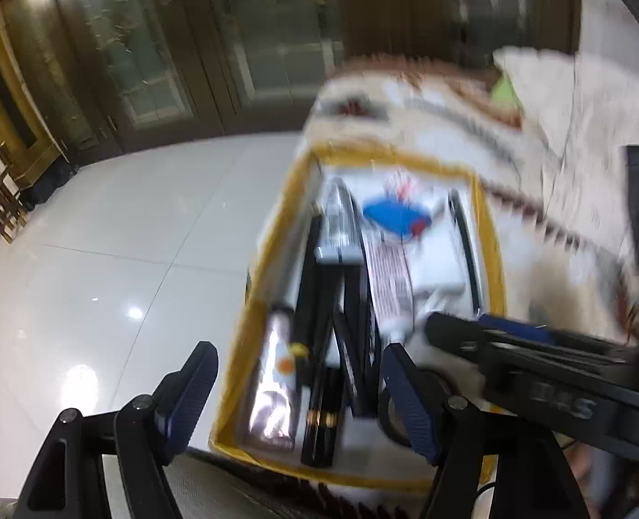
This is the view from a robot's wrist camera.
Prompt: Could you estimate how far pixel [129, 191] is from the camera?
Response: Depth: 116.8 cm.

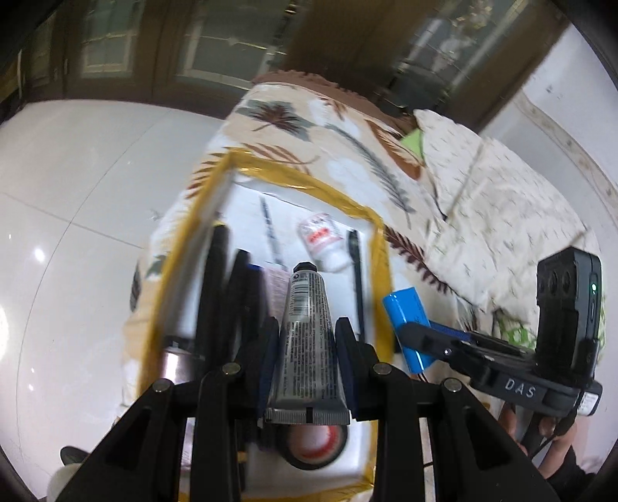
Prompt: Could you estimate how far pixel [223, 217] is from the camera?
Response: Depth: 21.5 cm.

